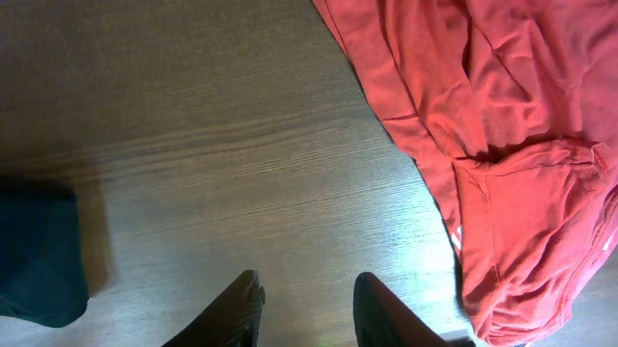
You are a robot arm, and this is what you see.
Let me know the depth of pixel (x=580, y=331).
40.5 cm

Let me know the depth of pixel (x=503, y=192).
31.5 cm

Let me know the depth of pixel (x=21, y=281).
30.0 cm

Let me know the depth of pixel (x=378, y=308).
6.8 cm

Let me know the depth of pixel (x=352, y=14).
27.0 cm

